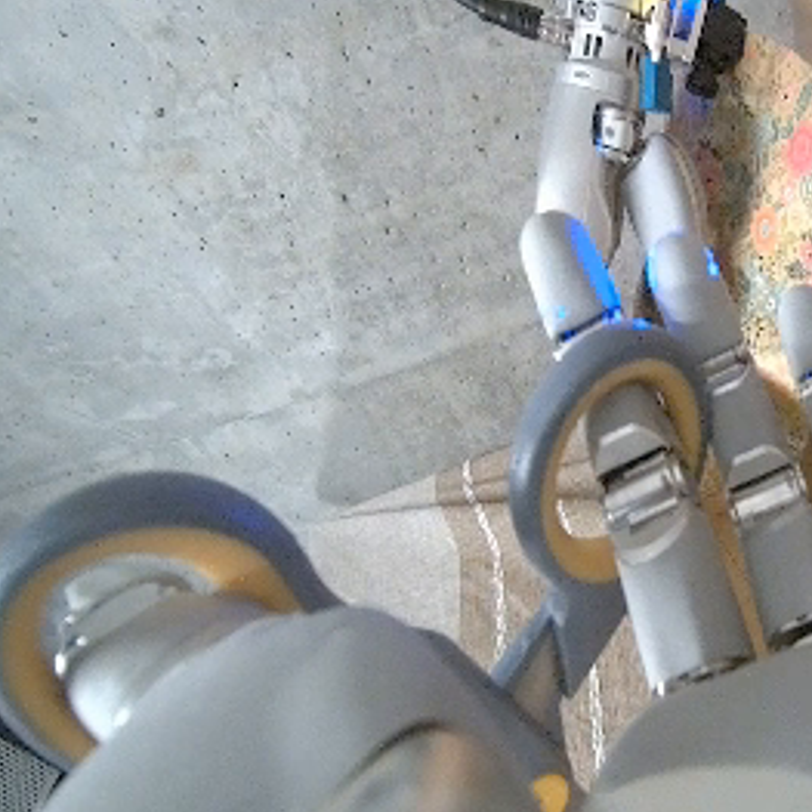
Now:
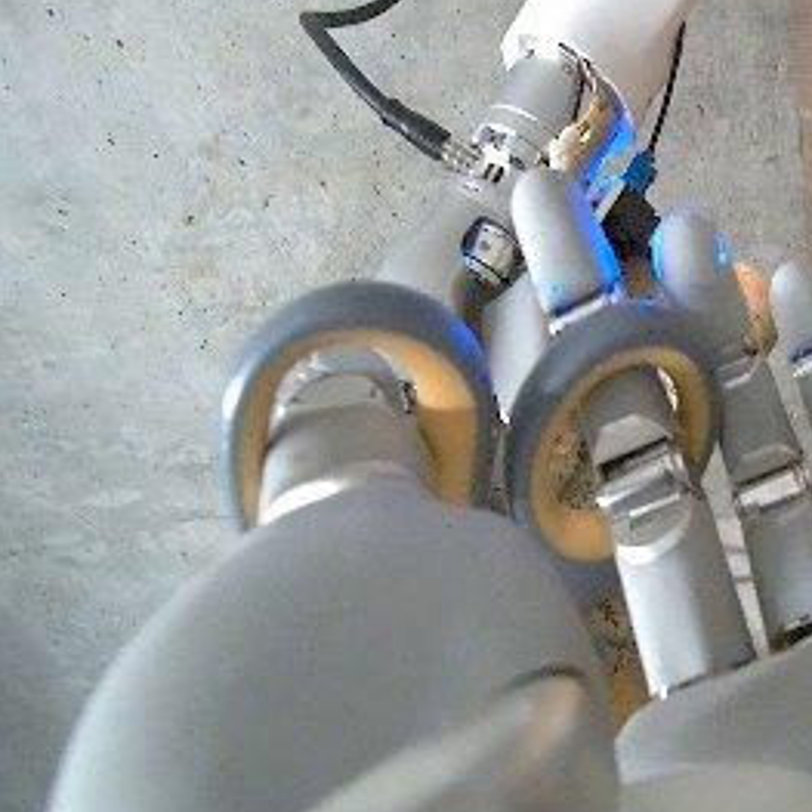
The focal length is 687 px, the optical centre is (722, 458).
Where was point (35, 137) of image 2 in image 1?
out of view
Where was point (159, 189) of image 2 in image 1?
[123, 82]
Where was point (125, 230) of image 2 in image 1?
[99, 131]
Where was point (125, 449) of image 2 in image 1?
[149, 360]
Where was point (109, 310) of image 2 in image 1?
[103, 219]
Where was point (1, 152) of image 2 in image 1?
out of view
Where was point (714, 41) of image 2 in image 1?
out of view
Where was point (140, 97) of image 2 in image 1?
out of view
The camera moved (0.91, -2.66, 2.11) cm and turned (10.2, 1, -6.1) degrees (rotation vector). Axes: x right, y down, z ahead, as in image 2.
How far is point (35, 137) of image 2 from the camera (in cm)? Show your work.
In image 1: out of view, so can't triangulate
Depth ≈ 74.6 cm
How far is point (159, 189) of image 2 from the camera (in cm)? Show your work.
In image 1: (123, 82)
Lens distortion: small, but non-square pixels can throw off triangulation
Depth ≈ 78.1 cm
